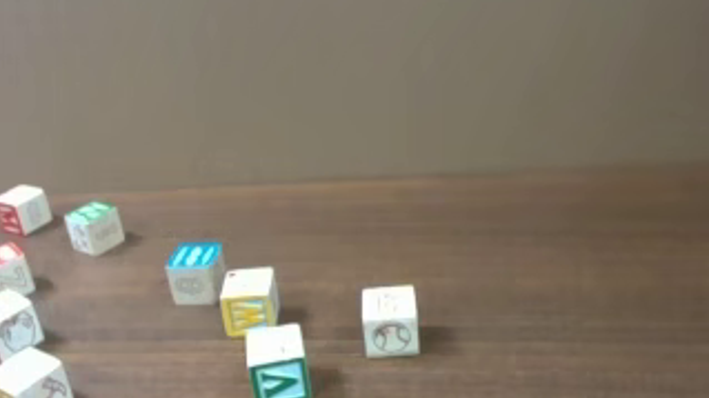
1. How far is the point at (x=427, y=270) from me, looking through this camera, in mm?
484 millimeters
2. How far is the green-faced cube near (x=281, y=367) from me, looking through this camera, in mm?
371 millimeters
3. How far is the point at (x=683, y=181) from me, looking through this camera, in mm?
566 millimeters
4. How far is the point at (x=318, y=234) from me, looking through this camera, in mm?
547 millimeters
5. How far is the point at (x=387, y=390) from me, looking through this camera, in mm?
381 millimeters
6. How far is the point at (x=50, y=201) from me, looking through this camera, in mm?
656 millimeters
